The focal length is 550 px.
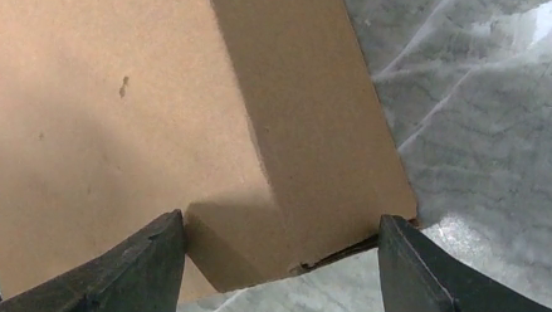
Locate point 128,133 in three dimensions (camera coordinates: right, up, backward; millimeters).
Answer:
(-43, 6, -164)

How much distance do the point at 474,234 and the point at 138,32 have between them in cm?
11.3

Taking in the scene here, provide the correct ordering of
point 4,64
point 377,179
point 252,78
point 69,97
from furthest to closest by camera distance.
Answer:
1. point 4,64
2. point 69,97
3. point 377,179
4. point 252,78

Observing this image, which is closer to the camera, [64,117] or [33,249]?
[64,117]

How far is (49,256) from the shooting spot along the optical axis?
20.9 centimetres

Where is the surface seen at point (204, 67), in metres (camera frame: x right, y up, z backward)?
(-0.018, 0.022, -0.139)

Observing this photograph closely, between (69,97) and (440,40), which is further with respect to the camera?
(69,97)

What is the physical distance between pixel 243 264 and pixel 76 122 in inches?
3.24

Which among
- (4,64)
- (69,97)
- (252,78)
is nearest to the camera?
(252,78)

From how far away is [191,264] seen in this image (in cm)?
15.2

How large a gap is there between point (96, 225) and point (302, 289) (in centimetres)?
8.0

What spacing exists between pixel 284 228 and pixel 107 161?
0.237 feet

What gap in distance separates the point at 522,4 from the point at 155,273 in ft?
0.375

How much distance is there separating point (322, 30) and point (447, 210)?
66 mm

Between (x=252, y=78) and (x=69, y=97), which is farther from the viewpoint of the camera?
(x=69, y=97)

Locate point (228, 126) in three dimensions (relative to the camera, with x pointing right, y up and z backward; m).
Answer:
(-0.012, 0.007, -0.136)

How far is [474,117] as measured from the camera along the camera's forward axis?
0.154 m

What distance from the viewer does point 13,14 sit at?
0.202 metres

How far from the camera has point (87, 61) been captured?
6.83 inches

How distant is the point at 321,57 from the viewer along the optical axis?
0.157 meters

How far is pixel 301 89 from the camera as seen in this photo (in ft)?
0.479

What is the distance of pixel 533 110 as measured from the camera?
143 mm

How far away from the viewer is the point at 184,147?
0.147 m
